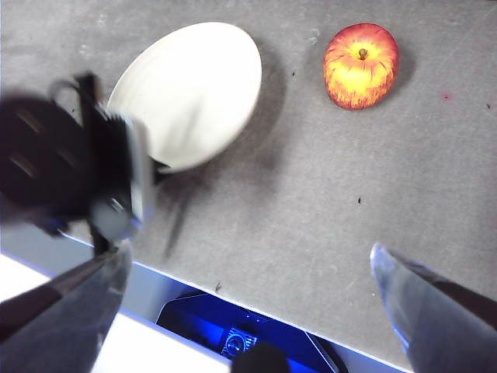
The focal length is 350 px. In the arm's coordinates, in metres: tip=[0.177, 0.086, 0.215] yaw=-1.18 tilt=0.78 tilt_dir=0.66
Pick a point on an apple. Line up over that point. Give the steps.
Apple: at (361, 65)
Where the gripper would land: (308, 295)
Error right in the image: about 0.062 m
Error up in the image: about 0.187 m
Image right, in the arm's axes = (cos(yaw), sin(yaw)) = (cos(-1.18), sin(-1.18)) = (0.381, -0.925)
Image up, in the arm's axes = (-sin(yaw), cos(yaw)) = (0.925, 0.381)
Move = error right * image right + error up * image up = 0.062 * (0.381, -0.925) + 0.187 * (0.925, 0.381) = (0.197, 0.014) m
Target = tip + move = (0.177, 0.086) + (0.197, 0.014) = (0.374, 0.100) m
Distance to move = sqrt(0.197^2 + 0.014^2) = 0.197 m
Lined up already (within 0.02 m)? 0.197 >= 0.02, so no
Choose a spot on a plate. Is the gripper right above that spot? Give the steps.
Plate: at (195, 88)
Where the gripper would land: (308, 295)
Error right in the image: about -0.126 m
Error up in the image: about 0.242 m
Image right, in the arm's axes = (cos(yaw), sin(yaw)) = (cos(-1.18), sin(-1.18)) = (0.381, -0.925)
Image up, in the arm's axes = (-sin(yaw), cos(yaw)) = (0.925, 0.381)
Move = error right * image right + error up * image up = -0.126 * (0.381, -0.925) + 0.242 * (0.925, 0.381) = (0.176, 0.209) m
Target = tip + move = (0.177, 0.086) + (0.176, 0.209) = (0.353, 0.295) m
Distance to move = sqrt(0.176^2 + 0.209^2) = 0.273 m
Lined up (within 0.02 m)? 0.273 >= 0.02, so no
